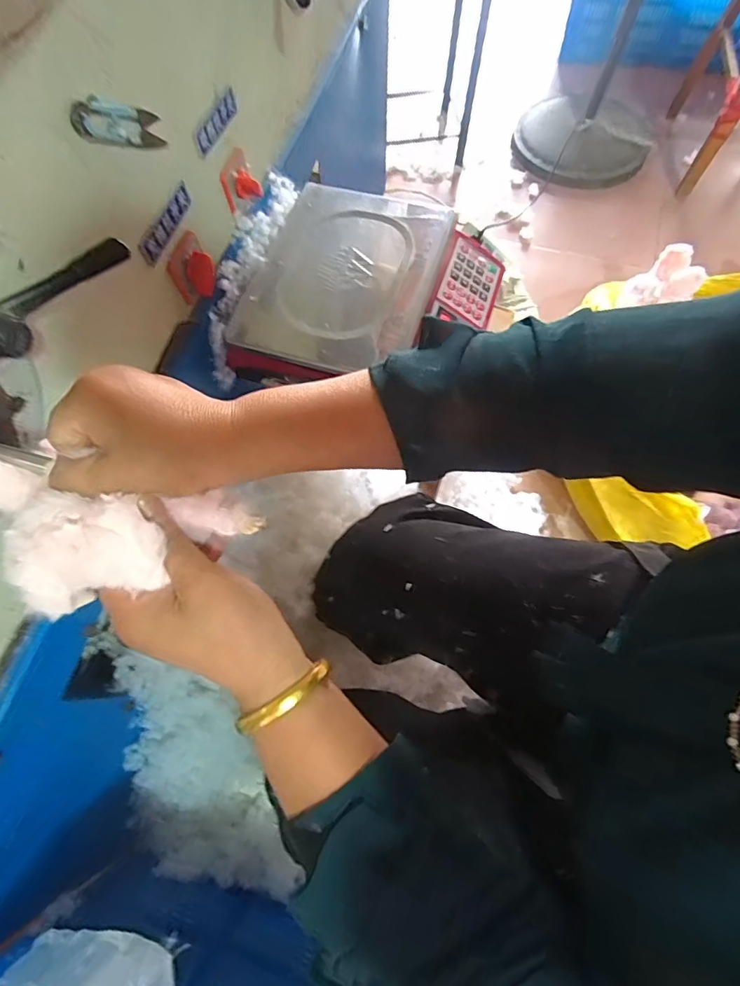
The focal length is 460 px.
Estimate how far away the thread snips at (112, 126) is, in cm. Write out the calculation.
Endpoints: (69, 115), (166, 140)
Physical size: about 8.7 cm
Size in the image = sqrt((166 - 69)^2 + (140 - 115)^2) = 100 px
Depth = focal length * physical size / size in the image = 460 * 8.7 / 100 = 40.0 cm
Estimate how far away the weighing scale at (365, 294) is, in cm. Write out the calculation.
Endpoints: (245, 283), (501, 282)
Physical size: about 34.4 cm
Size in the image = sqrt((501 - 245)^2 + (283 - 282)^2) = 256 px
Depth = focal length * physical size / size in the image = 460 * 34.4 / 256 = 61.8 cm
